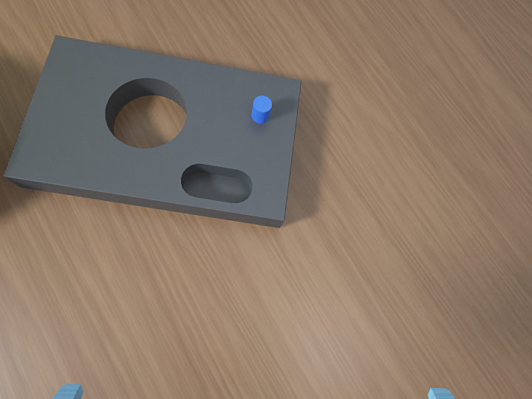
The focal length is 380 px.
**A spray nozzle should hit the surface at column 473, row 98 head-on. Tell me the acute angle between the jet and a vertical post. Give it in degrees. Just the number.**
0

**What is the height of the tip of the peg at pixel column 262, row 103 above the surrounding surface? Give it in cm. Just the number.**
1.4

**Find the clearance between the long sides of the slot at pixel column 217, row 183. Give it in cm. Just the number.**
2.1

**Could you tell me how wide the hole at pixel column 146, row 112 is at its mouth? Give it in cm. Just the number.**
4.8

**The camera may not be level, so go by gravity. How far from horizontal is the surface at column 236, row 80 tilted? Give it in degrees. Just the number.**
0

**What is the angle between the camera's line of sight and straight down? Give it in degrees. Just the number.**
18

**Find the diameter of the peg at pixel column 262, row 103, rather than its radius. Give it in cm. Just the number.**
1.1

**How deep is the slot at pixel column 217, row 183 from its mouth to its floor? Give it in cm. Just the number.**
1.4

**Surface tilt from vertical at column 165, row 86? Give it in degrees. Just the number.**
1

